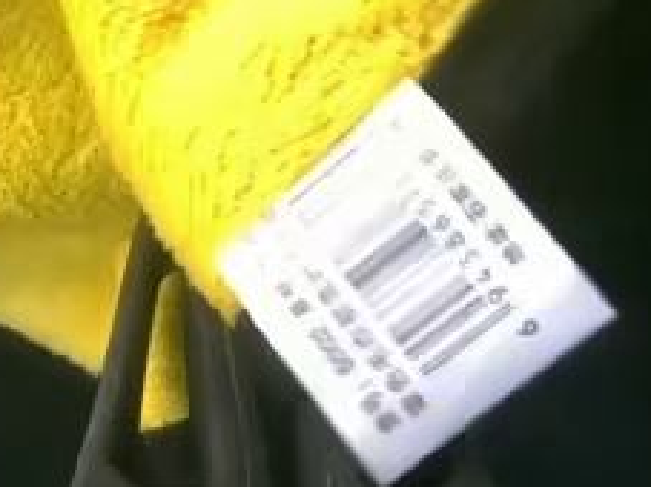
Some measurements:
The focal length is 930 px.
the depth at the white tag at pixel (420, 276), in mm? A rough figure will do.
79
How much distance separates the camera from point (64, 179), in mm? A rough figure will do.
123
Range to point (265, 38), in mm? A rough figure will do.
92
